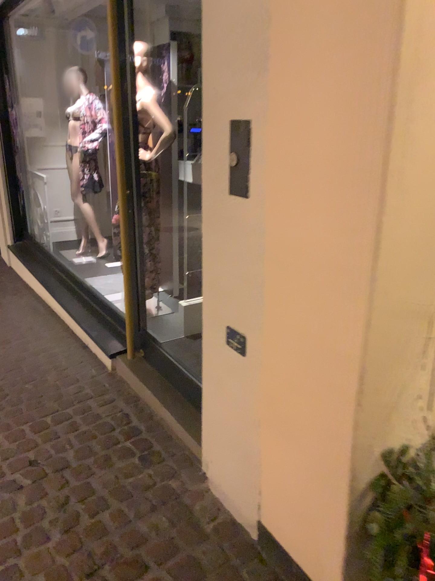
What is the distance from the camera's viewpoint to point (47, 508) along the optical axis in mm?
1819

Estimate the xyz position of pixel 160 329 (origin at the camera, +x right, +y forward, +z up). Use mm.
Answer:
(-364, 3135, -293)

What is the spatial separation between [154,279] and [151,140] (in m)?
0.76

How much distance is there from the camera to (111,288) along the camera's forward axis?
3.53m

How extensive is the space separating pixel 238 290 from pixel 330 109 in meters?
0.66

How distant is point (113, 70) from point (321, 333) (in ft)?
5.64

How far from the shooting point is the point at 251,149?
131 cm

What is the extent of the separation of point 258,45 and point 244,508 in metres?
1.48

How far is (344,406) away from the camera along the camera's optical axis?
44.6 inches

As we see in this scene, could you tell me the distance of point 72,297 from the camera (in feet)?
12.2

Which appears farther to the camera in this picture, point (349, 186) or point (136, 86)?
point (136, 86)

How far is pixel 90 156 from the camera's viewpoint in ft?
15.0

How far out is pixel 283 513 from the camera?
1474mm

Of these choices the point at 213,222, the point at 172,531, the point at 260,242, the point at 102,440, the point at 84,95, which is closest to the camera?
the point at 260,242

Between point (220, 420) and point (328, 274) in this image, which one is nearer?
point (328, 274)

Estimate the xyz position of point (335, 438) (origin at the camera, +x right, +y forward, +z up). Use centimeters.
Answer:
(29, 118, -38)

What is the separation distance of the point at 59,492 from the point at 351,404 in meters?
1.34

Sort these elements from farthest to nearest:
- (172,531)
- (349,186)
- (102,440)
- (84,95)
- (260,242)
(84,95)
(102,440)
(172,531)
(260,242)
(349,186)

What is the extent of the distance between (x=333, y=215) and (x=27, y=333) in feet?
9.73

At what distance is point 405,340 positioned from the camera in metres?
1.08

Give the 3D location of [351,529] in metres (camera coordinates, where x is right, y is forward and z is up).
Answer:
(0.34, 1.21, -0.61)

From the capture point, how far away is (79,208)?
477 cm
